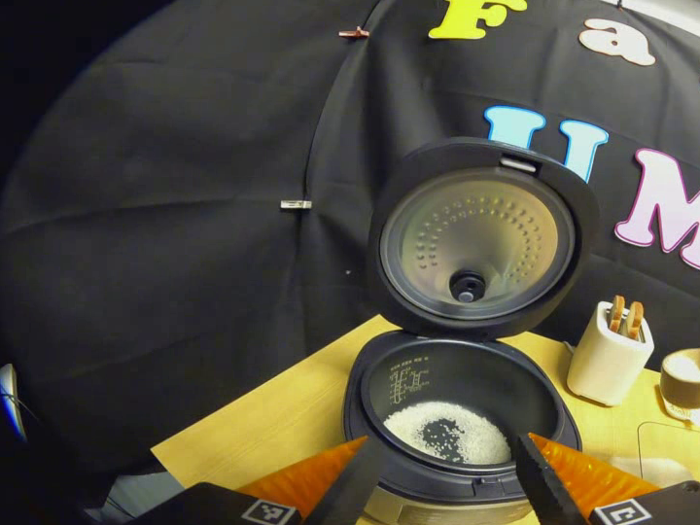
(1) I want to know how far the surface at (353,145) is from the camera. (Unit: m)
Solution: about 0.951 meters
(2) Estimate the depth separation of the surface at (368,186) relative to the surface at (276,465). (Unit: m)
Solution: about 0.636 meters
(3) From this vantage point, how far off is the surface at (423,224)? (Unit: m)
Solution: about 0.305 meters
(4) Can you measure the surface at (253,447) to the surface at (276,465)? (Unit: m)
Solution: about 0.046 meters
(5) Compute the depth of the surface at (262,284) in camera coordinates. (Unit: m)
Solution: about 0.974 meters
